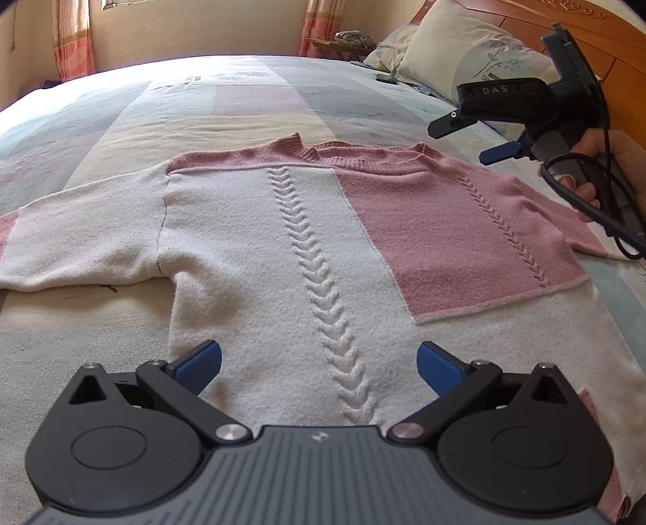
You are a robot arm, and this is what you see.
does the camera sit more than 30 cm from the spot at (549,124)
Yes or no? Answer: No
